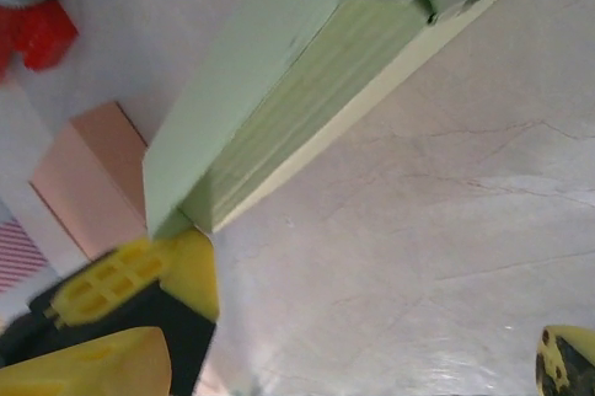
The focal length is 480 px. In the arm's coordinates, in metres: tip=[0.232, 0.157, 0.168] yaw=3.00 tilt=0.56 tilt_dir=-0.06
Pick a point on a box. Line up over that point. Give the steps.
Box: at (87, 175)
Where the gripper would land: (542, 100)
Error right in the image ≈ -0.323 m
Error up in the image ≈ -0.111 m
Image right, in the arm's axes = (cos(yaw), sin(yaw)) = (cos(3.00), sin(3.00)) = (-0.990, 0.141)
Image up, in the arm's axes = (-sin(yaw), cos(yaw)) = (-0.141, -0.990)
Move = error right * image right + error up * image up = -0.323 * (-0.990, 0.141) + (-0.111) * (-0.141, -0.990) = (0.335, 0.064) m
Goal = tip + move = (0.232, 0.157) + (0.335, 0.064) = (0.567, 0.221) m
Length of the move = sqrt(0.335^2 + 0.064^2) = 0.341 m
Lined up before moving (within 0.02 m)? 0.341 >= 0.02, so no
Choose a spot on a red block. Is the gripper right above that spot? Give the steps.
Red block: at (47, 33)
Where the gripper would land: (542, 100)
Error right in the image ≈ -0.360 m
Error up in the image ≈ -0.006 m, after correcting for the viewing angle (in raw pixels, the point is above the landing spot)
Image right, in the arm's axes = (cos(yaw), sin(yaw)) = (cos(3.00), sin(3.00)) = (-0.990, 0.141)
Image up, in the arm's axes = (-sin(yaw), cos(yaw)) = (-0.141, -0.990)
Move = error right * image right + error up * image up = -0.360 * (-0.990, 0.141) + (-0.006) * (-0.141, -0.990) = (0.357, -0.045) m
Goal = tip + move = (0.232, 0.157) + (0.357, -0.045) = (0.589, 0.112) m
Length of the move = sqrt(0.357^2 + (-0.045)^2) = 0.360 m
Lined up (within 0.02 m)? 0.360 >= 0.02, so no
